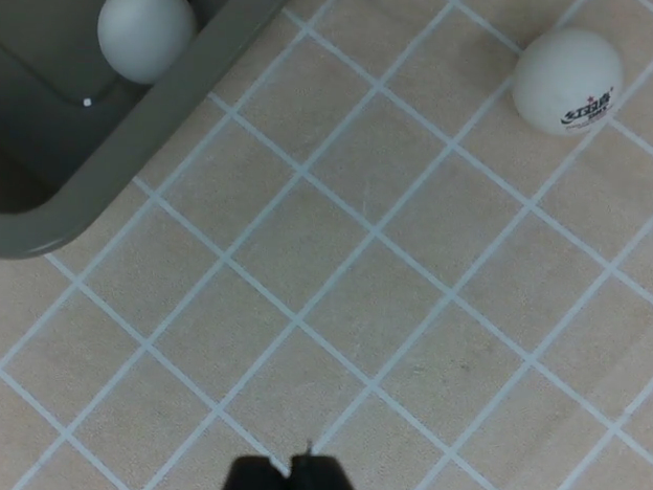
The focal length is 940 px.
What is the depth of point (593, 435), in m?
0.359
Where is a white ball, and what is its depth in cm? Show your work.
Position in the image: (569, 67)
Opposite edges: (530, 45), (602, 116)
Size in the image = sqrt((602 - 530)**2 + (116 - 45)**2) = 101 px
Real size ~ 3.8 cm
Distance from the camera = focal length * real size / size in the image = 940 * 3.8 / 101 = 35.4 cm
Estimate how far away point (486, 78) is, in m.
0.386
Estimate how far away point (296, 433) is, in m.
0.370
